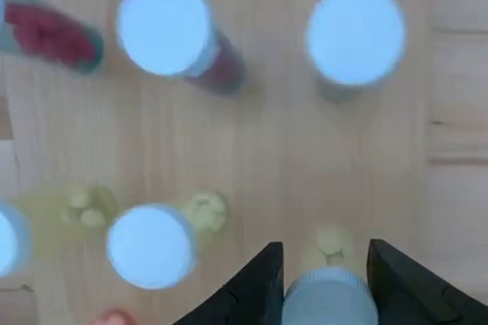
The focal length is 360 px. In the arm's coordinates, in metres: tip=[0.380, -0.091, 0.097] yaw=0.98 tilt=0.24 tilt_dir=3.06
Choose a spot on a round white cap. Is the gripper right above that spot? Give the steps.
Round white cap: pixel (151, 244)
Going straight down, the gripper lands at: (320, 257)
Offset right in the picture ≈ -0.051 m
Offset up in the picture ≈ 0.003 m
Picture right, in the arm's axes = (cos(yaw), sin(yaw)) = (cos(0.98), sin(0.98)) = (0.557, 0.830)
Picture up, in the arm's axes = (-sin(yaw), cos(yaw)) = (-0.830, 0.557)
Move = offset right · picture right + offset up · picture up = -0.051 · (0.557, 0.830) + 0.003 · (-0.830, 0.557) = (-0.031, -0.041) m
Goal = tip + move = (0.380, -0.091) + (-0.031, -0.041) = (0.349, -0.132) m
Distance to move = √((-0.031)² + (-0.041)²) = 0.051 m
Lined up (within 0.02 m)? 0.051 ≥ 0.02, so no
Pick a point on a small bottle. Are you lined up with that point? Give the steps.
Small bottle: pixel (173, 41)
Going straight down, the gripper lands at: (320, 257)
Offset right in the picture ≈ -0.042 m
Offset up in the picture ≈ 0.062 m
Picture right, in the arm's axes = (cos(yaw), sin(yaw)) = (cos(0.98), sin(0.98)) = (0.557, 0.830)
Picture up, in the arm's axes = (-sin(yaw), cos(yaw)) = (-0.830, 0.557)
Move = offset right · picture right + offset up · picture up = -0.042 · (0.557, 0.830) + 0.062 · (-0.830, 0.557) = (-0.075, 0.000) m
Goal = tip + move = (0.380, -0.091) + (-0.075, 0.000) = (0.305, -0.091) m
Distance to move = √((-0.075)² + 0.000²) = 0.075 m
Lined up (within 0.02 m)? 0.075 ≥ 0.02, so no
